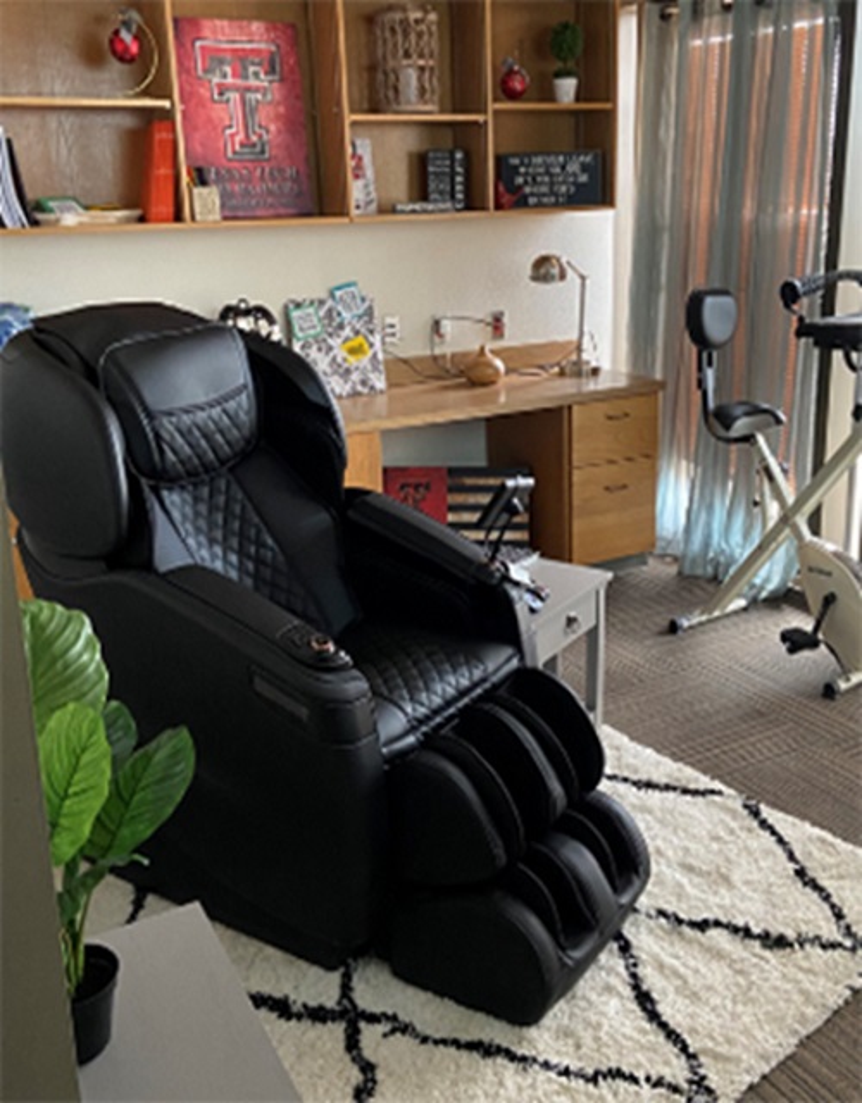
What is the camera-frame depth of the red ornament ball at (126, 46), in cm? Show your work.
Edges: (124, 22), (124, 65)
Real size across the line of sight: about 12.6 cm
Apparent size = 65 - 22 = 43 px
Focal length: about 1110 px
Depth = focal length * real size / apparent size = 1110 * 12.6 / 43 = 325.3 cm
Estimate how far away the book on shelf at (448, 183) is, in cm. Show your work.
Edges: (455, 148), (455, 211)
Real size across the line of sight: about 22.5 cm
Apparent size = 211 - 148 = 63 px
Depth = focal length * real size / apparent size = 1110 * 22.5 / 63 = 396.4 cm
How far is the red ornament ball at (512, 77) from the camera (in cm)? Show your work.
Edges: (512, 58), (512, 101)
Real size across the line of sight: about 15.2 cm
Apparent size = 101 - 58 = 43 px
Depth = focal length * real size / apparent size = 1110 * 15.2 / 43 = 392.4 cm
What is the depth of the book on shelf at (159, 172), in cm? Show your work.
Edges: (160, 119), (159, 224)
Real size across the line of sight: about 31.9 cm
Apparent size = sqrt((160 - 159)^2 + (224 - 119)^2) = 105 px
Depth = focal length * real size / apparent size = 1110 * 31.9 / 105 = 337.2 cm
